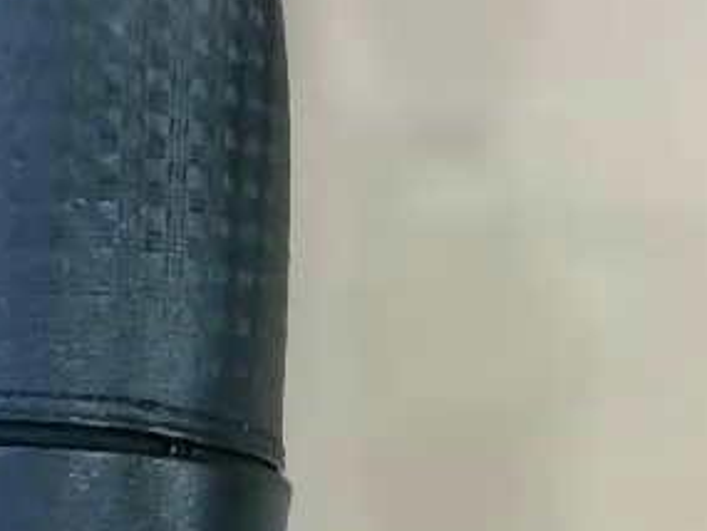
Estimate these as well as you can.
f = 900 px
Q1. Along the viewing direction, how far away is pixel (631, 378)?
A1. 35.3 centimeters.

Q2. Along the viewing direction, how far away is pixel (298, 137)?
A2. 34.1 centimeters.

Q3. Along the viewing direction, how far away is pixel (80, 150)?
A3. 10.5 centimeters.

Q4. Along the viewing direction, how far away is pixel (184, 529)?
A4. 10.2 centimeters.

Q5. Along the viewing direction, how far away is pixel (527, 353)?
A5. 35.1 centimeters.

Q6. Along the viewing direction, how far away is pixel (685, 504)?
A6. 36.0 centimeters.

